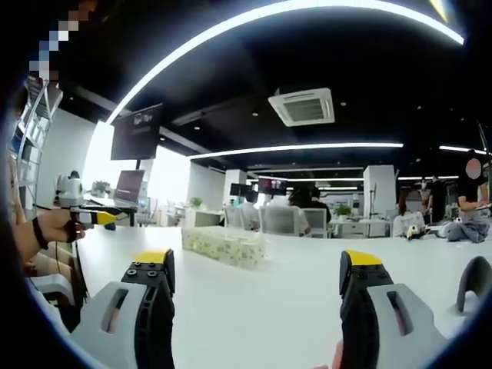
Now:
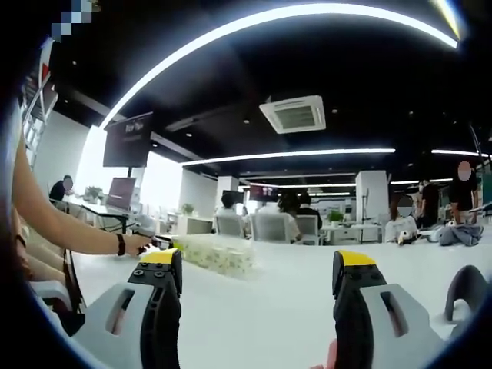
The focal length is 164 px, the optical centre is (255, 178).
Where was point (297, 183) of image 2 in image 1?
[306, 177]
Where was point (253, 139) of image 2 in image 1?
[261, 132]
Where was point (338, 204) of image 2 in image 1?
[346, 198]
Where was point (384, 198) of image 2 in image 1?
[392, 194]
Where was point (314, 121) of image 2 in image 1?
[323, 114]
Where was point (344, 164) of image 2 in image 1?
[352, 158]
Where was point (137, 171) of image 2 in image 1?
[145, 163]
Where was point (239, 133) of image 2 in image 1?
[247, 126]
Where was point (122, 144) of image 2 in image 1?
[130, 137]
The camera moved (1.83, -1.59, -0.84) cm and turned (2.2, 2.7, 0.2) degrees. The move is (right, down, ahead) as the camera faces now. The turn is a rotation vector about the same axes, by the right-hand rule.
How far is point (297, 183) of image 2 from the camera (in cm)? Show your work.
Same point in image 1: (306, 177)
Lens distortion: small
With the camera's turn undone = (306, 177) rotated by (-2.2, -2.7, -0.2) degrees = (298, 183)
Shift in x = 298 - 297 = 1 px, too small to triangulate
Depth by eye ~ 605.5 cm
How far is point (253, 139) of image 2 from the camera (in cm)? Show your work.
Same point in image 1: (261, 132)
Lens distortion: small
With the camera's turn undone = (261, 132) rotated by (-2.2, -2.7, -0.2) degrees = (253, 139)
Shift in x = 253 - 253 = 0 px, too small to triangulate
Depth by eye ~ 408.7 cm
